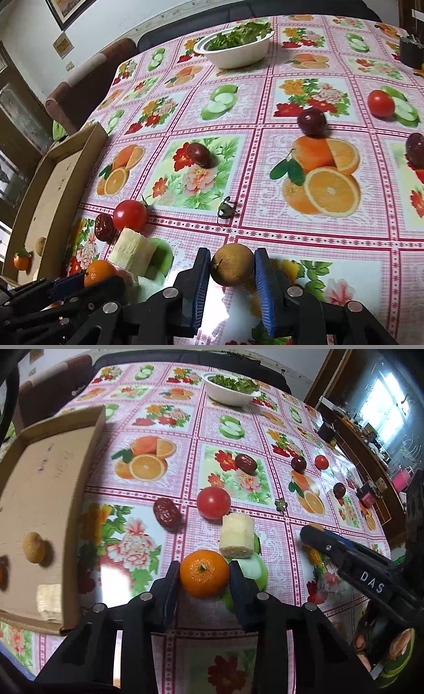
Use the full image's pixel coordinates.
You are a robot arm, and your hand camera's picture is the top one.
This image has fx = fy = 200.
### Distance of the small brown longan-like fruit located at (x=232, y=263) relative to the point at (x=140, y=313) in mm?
58

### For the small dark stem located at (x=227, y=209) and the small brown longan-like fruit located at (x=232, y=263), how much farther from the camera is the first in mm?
55

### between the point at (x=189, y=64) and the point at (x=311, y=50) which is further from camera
point at (x=189, y=64)

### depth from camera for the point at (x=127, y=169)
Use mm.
253

